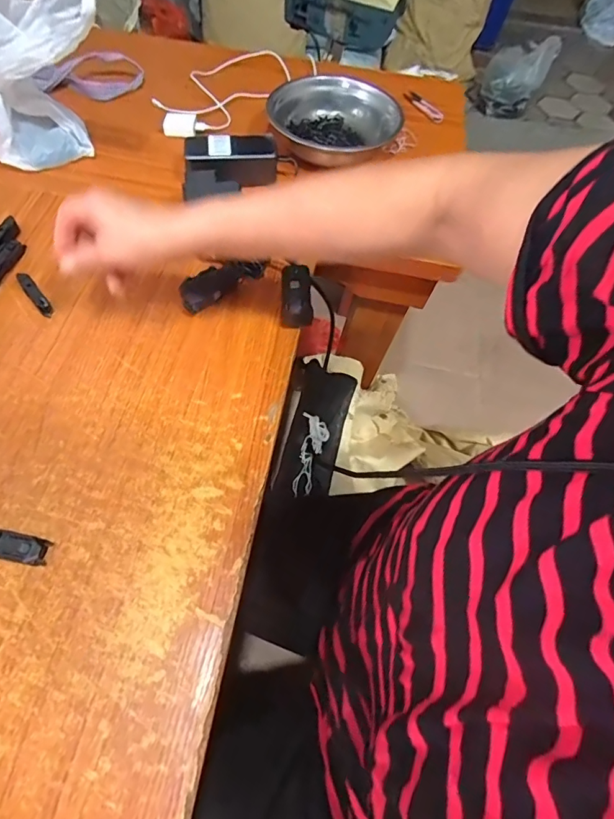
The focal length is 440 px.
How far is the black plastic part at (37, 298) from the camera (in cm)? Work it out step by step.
Opposite edges: (18, 272), (51, 316)
Physical size: about 6.4 cm
Size in pixels = sqrt((51 - 18)^2 + (316 - 272)^2) = 55 px
Depth = focal length * physical size / size in pixels = 440 * 6.4 / 55 = 51.2 cm
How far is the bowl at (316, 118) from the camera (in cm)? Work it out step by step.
Opposite edges: (268, 119), (403, 119)
Physical size: about 20.7 cm
Size in pixels = 403 - 268 = 135 px
Depth = focal length * physical size / size in pixels = 440 * 20.7 / 135 = 67.5 cm
